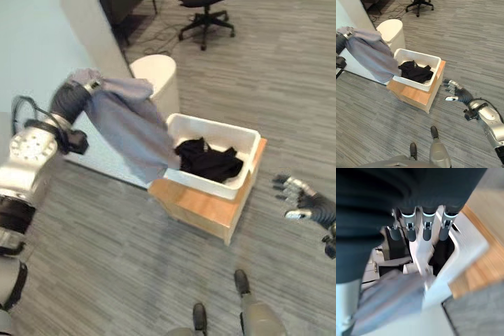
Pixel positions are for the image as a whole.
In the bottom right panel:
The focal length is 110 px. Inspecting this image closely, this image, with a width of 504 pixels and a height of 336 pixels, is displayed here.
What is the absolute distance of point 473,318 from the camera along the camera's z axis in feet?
3.25

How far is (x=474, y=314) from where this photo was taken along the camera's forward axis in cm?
97.7

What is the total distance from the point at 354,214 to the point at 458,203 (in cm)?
6.9

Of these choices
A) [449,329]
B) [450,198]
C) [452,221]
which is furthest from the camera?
[449,329]

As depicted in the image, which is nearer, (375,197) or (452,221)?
(375,197)

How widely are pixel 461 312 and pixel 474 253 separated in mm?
972

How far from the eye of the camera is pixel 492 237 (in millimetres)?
381

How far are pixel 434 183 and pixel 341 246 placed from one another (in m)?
0.06

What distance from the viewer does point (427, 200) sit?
0.07 m

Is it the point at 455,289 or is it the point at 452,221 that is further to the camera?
the point at 455,289

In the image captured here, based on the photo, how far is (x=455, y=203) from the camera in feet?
0.27

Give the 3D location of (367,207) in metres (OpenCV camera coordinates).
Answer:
(-0.025, -0.021, 0.052)

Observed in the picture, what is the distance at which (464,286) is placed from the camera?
51.0cm

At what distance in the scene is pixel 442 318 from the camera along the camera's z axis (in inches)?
49.45

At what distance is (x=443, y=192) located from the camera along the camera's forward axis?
70 millimetres

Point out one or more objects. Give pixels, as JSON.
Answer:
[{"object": "basket", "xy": [465, 252]}]

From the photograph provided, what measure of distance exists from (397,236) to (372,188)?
0.407ft

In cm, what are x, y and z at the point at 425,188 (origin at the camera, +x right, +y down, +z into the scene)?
(0.3, -3.6, 6.5)
